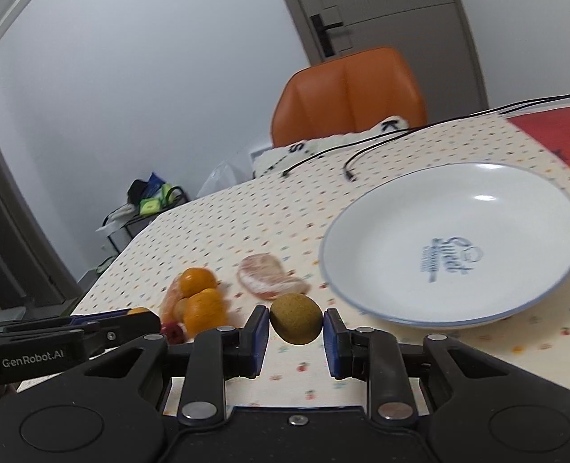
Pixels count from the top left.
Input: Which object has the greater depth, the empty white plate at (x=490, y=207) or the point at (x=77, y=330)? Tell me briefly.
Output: The empty white plate at (x=490, y=207) is the farther one.
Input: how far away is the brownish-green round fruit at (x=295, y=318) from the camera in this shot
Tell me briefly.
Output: Around 12.9 centimetres.
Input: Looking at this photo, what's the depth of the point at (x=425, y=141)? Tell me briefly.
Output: About 48.7 centimetres from the camera.
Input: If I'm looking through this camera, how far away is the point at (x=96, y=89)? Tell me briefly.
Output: Roughly 177.1 centimetres from the viewpoint.
